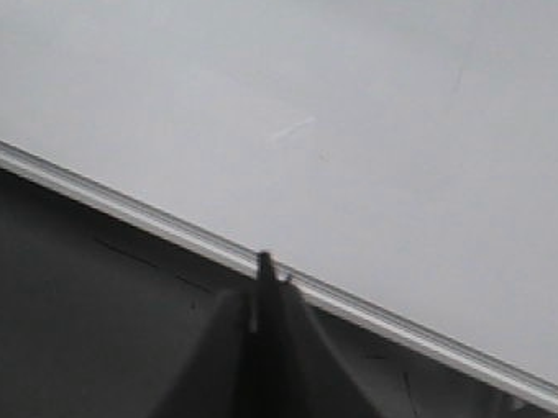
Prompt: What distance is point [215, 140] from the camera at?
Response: about 44.7cm

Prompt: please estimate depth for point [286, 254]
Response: about 47.5cm

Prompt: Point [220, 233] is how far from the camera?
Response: about 48.0cm

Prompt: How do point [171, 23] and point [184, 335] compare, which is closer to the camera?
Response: point [171, 23]

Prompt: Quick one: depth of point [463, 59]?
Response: about 38.3cm

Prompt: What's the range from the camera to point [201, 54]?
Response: about 42.0cm

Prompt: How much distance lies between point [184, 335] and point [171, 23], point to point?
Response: about 79.4cm

